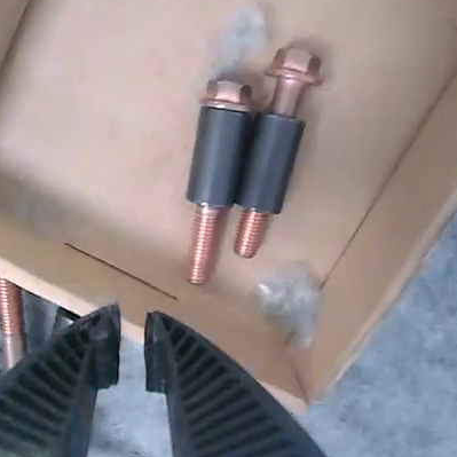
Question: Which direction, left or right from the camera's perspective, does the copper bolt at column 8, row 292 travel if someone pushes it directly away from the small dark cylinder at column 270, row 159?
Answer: left

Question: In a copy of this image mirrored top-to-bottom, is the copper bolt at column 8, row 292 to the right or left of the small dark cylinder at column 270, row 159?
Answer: left

